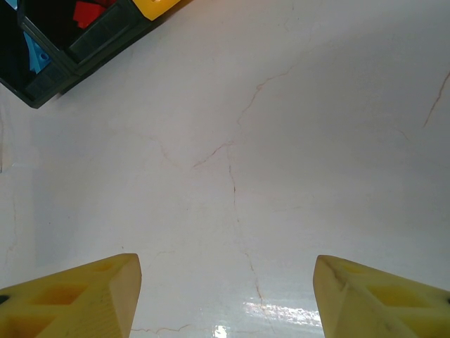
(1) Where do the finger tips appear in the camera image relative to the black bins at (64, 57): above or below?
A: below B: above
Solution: A
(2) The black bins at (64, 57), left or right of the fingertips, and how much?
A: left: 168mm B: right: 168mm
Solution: A
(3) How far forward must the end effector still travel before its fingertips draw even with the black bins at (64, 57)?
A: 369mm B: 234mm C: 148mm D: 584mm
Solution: B
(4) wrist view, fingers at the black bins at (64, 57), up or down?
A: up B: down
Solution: A
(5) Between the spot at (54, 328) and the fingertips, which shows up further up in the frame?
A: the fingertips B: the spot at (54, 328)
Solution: A
